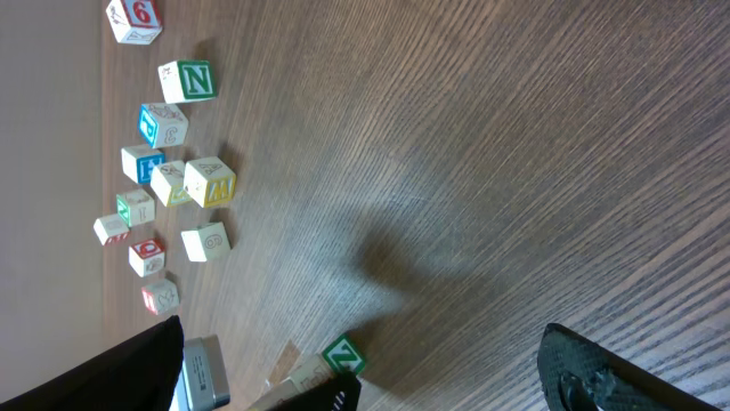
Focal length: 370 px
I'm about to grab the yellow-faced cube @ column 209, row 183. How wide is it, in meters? I'd say 0.045 meters.
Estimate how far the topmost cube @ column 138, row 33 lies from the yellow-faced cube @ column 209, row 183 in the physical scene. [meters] Just about 0.154 meters.
